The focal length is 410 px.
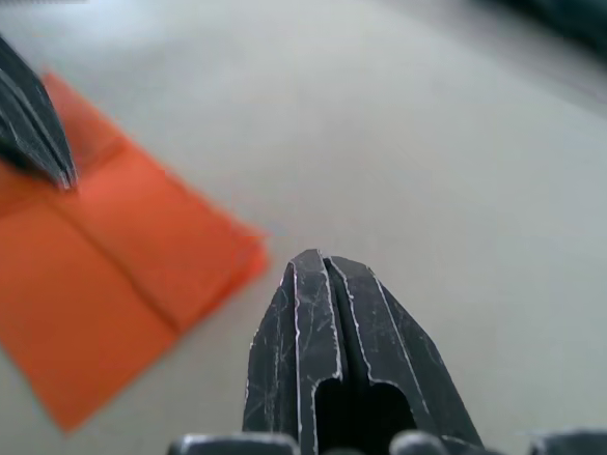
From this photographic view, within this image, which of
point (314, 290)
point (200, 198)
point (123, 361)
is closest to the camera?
point (314, 290)

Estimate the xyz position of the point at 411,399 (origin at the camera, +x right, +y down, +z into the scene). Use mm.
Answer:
(15, 24, 57)

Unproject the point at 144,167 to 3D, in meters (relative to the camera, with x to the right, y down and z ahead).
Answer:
(-0.067, -0.025, 0.170)

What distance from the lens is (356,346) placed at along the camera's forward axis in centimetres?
6.4

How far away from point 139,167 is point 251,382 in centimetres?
13.4

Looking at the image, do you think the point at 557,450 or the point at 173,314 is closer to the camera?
the point at 557,450

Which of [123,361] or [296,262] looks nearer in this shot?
[296,262]

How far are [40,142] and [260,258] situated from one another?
10.0cm

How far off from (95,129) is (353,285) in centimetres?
15.5

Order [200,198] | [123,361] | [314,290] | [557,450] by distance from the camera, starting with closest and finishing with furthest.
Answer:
[557,450] < [314,290] < [123,361] < [200,198]

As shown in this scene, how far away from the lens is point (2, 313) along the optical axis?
128mm

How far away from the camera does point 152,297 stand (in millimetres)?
136

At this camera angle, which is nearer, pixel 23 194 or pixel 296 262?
pixel 296 262

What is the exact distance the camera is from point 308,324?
0.067 m

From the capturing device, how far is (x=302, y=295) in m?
0.073

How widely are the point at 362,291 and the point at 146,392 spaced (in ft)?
0.260

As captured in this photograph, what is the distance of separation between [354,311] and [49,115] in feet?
0.522

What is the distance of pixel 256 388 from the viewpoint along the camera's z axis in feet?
0.196

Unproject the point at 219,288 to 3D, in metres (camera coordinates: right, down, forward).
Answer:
(-0.029, 0.021, 0.138)

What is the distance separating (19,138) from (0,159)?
1.5 centimetres

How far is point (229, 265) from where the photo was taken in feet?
0.472

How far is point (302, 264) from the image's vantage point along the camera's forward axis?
84mm

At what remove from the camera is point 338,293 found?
0.074 meters
